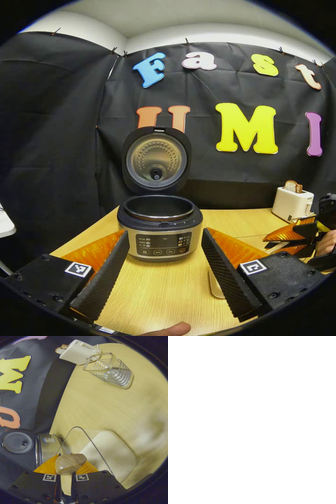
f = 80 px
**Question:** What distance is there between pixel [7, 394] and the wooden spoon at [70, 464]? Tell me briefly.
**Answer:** They're about 68.9cm apart.

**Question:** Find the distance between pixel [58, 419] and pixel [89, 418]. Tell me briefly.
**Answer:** That's roughly 34.7cm.

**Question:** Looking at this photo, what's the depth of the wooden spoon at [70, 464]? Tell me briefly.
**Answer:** Approximately 7.3cm.

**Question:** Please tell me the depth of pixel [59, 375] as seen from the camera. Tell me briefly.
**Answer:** The depth is 45.9cm.

